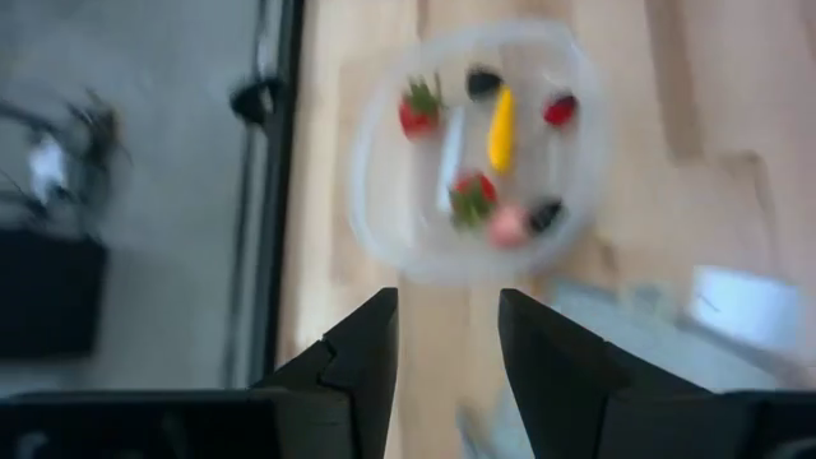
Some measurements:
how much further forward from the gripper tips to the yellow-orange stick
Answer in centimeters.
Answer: 20.1 cm.
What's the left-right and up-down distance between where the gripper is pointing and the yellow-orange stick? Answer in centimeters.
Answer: Right 5.2 cm, up 2.6 cm.
